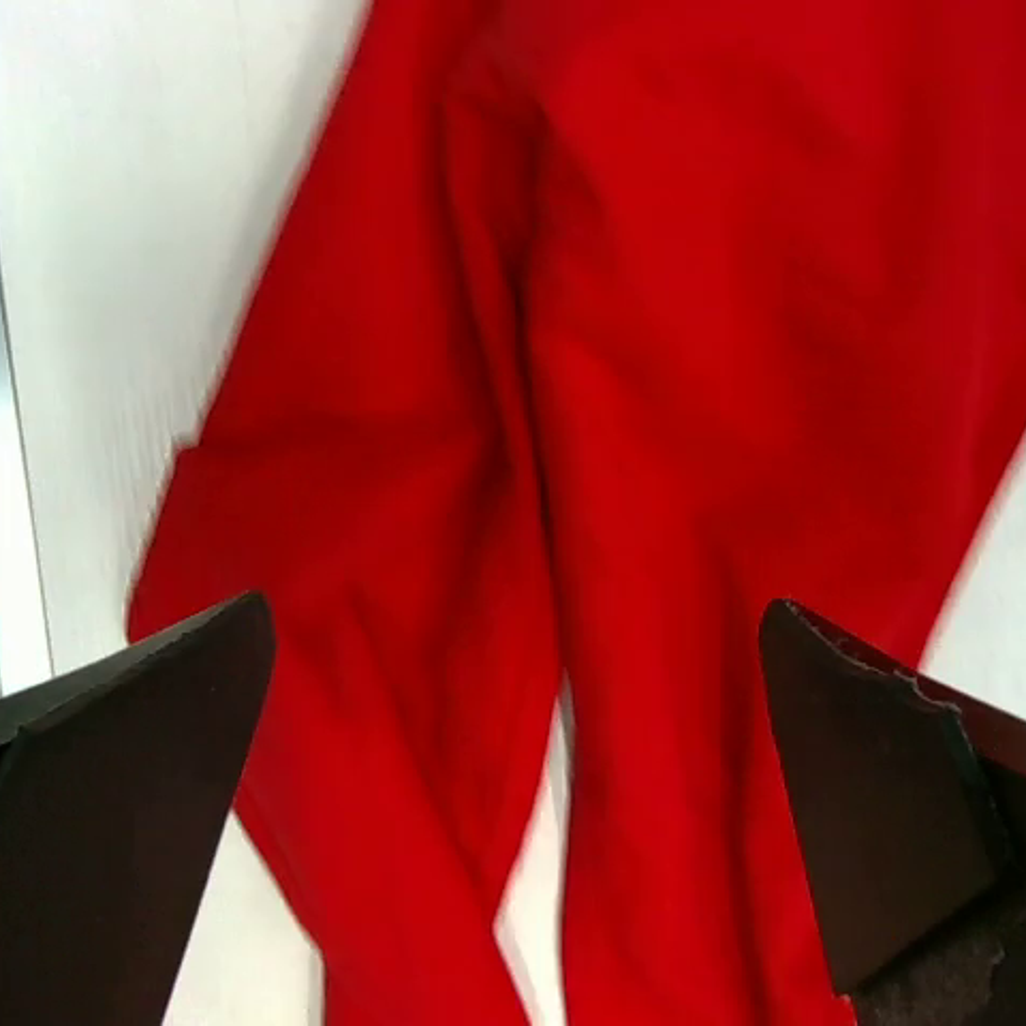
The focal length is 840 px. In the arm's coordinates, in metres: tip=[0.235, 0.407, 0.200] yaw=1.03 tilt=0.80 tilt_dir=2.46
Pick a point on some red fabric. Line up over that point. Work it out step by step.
Red fabric: pixel (670, 315)
Going straight down, the gripper lands at: (469, 532)
Error right in the image ≈ 0.067 m
Error up in the image ≈ 0.077 m
Image right, in the arm's axes = (cos(yaw), sin(yaw)) = (cos(1.03), sin(1.03)) = (0.515, 0.857)
Image up, in the arm's axes = (-sin(yaw), cos(yaw)) = (-0.857, 0.515)
Move = error right * image right + error up * image up = 0.067 * (0.515, 0.857) + 0.077 * (-0.857, 0.515) = (-0.031, 0.097) m
Goal = tip + move = (0.235, 0.407) + (-0.031, 0.097) = (0.204, 0.504) m
Length of the move = sqrt((-0.031)^2 + 0.097^2) = 0.102 m
Lined up before moving (within 0.02 m)? 0.102 >= 0.02, so no
